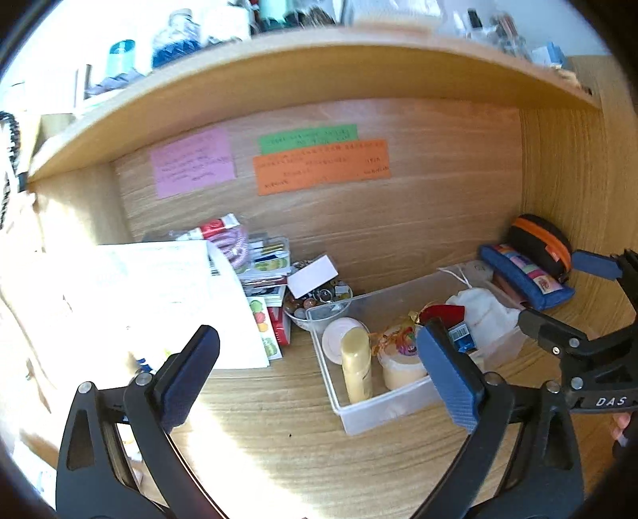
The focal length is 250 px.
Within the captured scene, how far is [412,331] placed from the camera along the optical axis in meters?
0.24

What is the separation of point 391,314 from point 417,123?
0.30m

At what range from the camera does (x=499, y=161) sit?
0.35 m

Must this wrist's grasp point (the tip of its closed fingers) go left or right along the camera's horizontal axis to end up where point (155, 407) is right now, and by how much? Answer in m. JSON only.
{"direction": "left", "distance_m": 0.052}

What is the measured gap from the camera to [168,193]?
1.120 feet

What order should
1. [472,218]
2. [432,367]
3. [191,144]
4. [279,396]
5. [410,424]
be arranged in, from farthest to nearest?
[472,218], [191,144], [279,396], [410,424], [432,367]

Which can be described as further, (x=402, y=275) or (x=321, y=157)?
(x=402, y=275)

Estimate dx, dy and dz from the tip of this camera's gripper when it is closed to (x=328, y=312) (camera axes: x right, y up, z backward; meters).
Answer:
(0.014, -0.040, -0.197)

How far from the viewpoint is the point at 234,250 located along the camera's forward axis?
0.983ft

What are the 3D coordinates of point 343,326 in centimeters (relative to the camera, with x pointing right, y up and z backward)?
(3.2, -8.7, -30.0)

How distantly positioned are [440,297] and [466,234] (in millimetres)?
155

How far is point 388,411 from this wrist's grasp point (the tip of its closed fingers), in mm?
149

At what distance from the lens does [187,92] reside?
0.469 ft

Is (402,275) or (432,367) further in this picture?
(402,275)

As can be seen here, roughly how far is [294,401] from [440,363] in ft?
0.79

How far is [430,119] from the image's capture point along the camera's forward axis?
324 mm

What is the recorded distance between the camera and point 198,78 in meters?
0.12

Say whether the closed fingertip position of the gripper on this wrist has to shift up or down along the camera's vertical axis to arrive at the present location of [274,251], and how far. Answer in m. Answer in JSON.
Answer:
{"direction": "up", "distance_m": 0.043}

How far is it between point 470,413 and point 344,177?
13.81 inches

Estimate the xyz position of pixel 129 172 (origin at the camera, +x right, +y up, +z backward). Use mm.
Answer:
(-330, 148, -314)

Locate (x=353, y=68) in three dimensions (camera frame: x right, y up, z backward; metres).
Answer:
(0.031, 0.164, -0.164)

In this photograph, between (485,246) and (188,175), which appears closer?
(188,175)

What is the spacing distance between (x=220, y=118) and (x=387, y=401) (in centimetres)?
39.0

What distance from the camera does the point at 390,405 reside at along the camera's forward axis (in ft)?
0.63

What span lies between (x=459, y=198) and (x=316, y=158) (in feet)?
0.88

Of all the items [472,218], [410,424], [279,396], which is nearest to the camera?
[410,424]

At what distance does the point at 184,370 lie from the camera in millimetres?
73
